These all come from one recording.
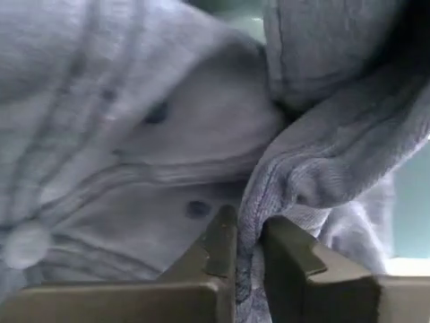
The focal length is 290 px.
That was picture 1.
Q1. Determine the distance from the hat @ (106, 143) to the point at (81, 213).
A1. Approximately 0.027 m.

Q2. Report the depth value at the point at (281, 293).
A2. Approximately 0.074 m.

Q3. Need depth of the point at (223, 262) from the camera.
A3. Approximately 0.064 m.

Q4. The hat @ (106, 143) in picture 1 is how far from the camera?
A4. Approximately 0.091 m.

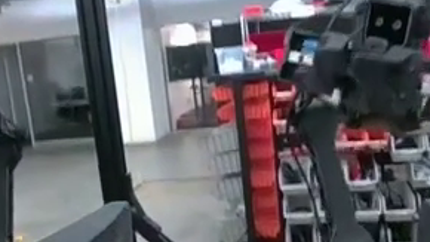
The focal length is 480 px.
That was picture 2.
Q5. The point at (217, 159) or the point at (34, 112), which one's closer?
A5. The point at (217, 159).

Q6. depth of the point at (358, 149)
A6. Approximately 2.376 m.

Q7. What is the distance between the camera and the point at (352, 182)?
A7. Approximately 2.367 m.

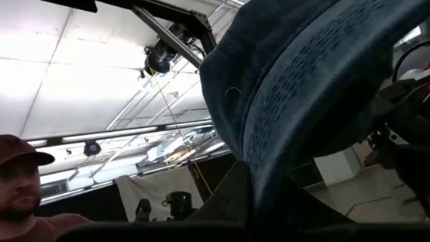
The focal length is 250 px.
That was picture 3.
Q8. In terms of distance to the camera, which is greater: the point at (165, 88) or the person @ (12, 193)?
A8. The point at (165, 88).

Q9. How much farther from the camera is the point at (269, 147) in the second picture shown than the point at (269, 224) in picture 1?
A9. 2.764 m.

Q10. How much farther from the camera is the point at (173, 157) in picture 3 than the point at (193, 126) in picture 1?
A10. 4.285 m.

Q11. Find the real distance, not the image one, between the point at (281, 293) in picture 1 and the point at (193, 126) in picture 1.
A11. Approximately 0.057 m.

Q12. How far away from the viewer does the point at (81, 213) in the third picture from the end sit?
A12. Approximately 0.098 m.

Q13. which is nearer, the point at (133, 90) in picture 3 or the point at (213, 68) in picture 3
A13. The point at (213, 68) in picture 3.

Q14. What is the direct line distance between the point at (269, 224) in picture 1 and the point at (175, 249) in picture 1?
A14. Approximately 0.036 m.

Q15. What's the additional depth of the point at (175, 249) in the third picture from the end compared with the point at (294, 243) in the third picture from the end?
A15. Approximately 0.030 m.

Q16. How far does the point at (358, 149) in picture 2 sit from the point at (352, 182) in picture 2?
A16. Approximately 0.166 m.

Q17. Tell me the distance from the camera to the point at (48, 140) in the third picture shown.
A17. Approximately 2.404 m.

